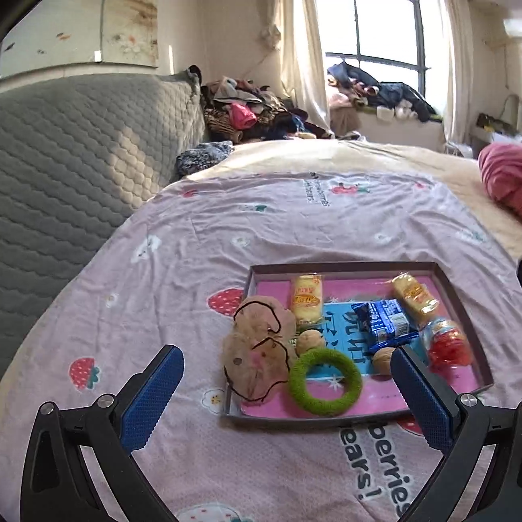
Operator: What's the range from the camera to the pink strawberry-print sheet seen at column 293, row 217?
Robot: 52.5 centimeters
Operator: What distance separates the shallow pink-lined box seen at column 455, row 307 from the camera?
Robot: 30.1 centimeters
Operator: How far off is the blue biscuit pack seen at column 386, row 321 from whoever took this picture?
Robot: 28.6 centimeters
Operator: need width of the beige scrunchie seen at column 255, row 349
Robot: 7.3 centimeters
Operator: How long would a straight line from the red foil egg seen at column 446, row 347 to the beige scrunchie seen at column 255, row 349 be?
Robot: 20.8 centimeters
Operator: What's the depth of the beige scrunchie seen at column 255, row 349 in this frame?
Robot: 24.2 centimeters
